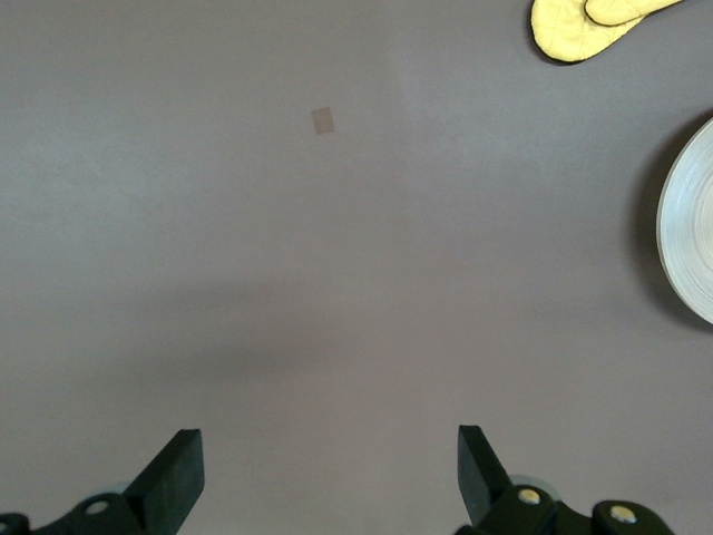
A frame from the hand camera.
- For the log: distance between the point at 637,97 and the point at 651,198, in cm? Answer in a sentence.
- Going straight from the point at 637,97 to the point at 651,198 covers 12.5 cm.
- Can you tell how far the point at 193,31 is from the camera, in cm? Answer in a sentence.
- The distance from the camera to the point at 193,31 is 51.5 cm.
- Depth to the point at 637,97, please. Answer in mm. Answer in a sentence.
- The estimated depth of the point at 637,97 from the camera is 520 mm.
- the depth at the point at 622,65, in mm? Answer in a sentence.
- In this image, the depth of the point at 622,65 is roughly 514 mm.
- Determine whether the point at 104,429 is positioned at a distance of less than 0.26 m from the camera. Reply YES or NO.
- NO
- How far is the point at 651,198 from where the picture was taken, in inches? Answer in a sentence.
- The z-distance from the camera to the point at 651,198 is 21.3 in.
